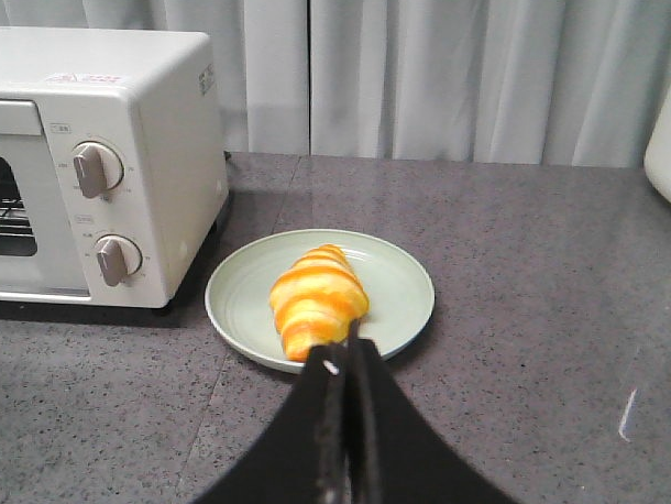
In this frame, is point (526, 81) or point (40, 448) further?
point (526, 81)

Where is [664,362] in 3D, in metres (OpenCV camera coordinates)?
(0.264, 0.088, 0.442)

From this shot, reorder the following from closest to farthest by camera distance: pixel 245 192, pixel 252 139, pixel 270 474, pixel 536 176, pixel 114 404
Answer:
pixel 270 474 → pixel 114 404 → pixel 245 192 → pixel 536 176 → pixel 252 139

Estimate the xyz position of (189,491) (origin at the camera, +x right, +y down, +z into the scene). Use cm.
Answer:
(-8.9, 14.7, 33.9)

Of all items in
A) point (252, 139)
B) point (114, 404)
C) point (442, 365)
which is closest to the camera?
point (114, 404)

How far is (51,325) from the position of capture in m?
0.466

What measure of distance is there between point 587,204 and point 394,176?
0.803ft

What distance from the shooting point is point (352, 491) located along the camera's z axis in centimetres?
10.4

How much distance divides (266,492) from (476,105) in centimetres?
75.3

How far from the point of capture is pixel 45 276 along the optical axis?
1.438ft

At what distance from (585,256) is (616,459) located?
0.847 ft

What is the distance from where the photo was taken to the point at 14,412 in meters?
0.388

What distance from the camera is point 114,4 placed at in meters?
0.703

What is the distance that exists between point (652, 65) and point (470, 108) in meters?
0.232

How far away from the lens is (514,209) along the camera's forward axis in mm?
660

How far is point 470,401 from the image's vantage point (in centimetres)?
40.4

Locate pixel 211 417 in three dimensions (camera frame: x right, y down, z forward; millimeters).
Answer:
(-87, 116, 387)

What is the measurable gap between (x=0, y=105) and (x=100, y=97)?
6.8 cm

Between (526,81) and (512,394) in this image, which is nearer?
(512,394)

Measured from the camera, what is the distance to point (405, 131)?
0.771m

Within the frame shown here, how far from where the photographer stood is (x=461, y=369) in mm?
431

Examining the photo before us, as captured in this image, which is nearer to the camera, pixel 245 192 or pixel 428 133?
pixel 245 192

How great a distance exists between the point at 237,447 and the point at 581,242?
1.409 ft
